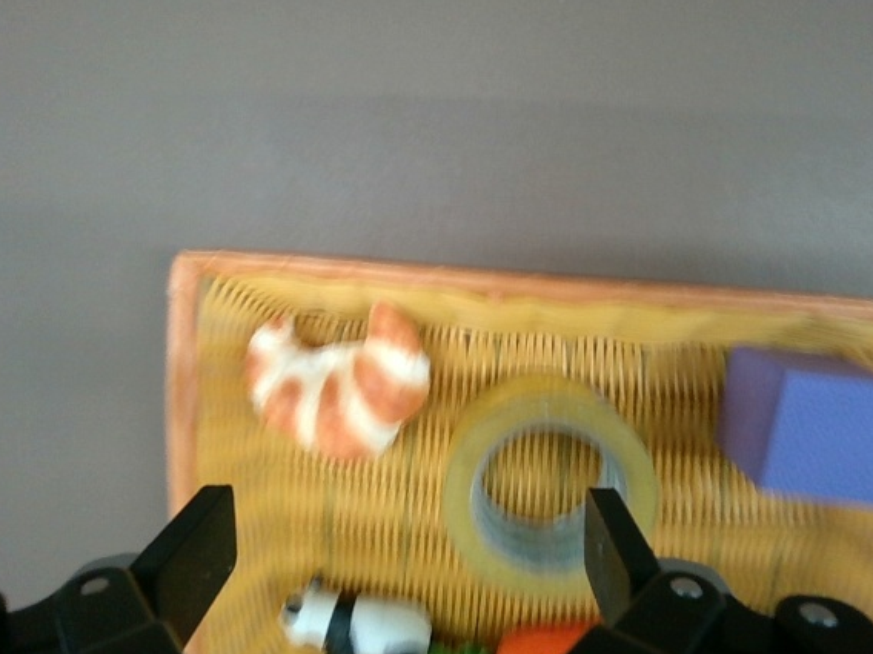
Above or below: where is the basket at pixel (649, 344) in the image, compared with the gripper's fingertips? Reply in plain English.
The basket at pixel (649, 344) appears above the gripper's fingertips in the image.

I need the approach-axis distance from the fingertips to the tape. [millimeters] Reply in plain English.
That'd be 157 millimetres.

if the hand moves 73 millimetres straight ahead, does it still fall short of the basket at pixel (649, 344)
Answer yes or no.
Yes.

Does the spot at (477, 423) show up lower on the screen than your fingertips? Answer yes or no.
No.

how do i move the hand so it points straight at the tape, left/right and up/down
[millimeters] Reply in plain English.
That's 54 millimetres right and 95 millimetres down.

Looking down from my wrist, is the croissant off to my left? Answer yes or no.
Yes.

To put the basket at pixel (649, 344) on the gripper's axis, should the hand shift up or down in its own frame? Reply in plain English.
The gripper should go up.

